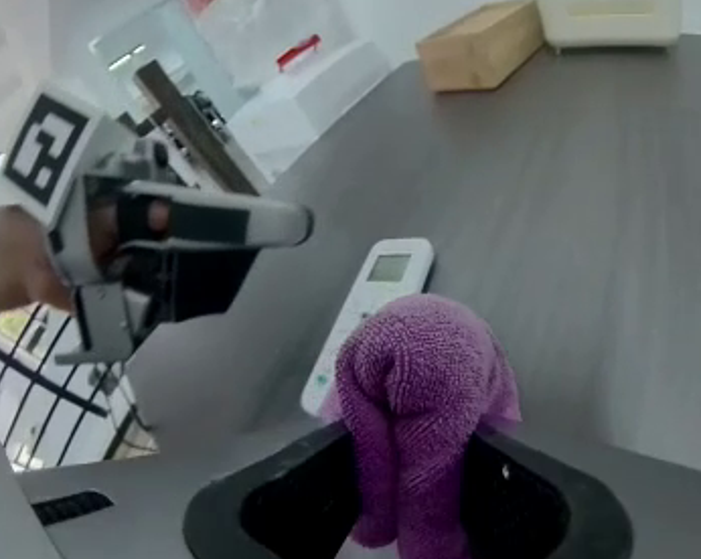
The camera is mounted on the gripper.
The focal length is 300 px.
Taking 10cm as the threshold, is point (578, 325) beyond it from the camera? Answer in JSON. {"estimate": true}
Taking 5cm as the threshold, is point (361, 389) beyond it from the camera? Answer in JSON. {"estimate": true}
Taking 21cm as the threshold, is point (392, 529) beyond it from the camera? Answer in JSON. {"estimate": false}
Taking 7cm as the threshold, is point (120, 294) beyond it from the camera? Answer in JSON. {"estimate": true}
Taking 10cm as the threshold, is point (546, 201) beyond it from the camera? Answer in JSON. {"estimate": true}
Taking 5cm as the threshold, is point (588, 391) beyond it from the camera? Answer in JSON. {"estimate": true}
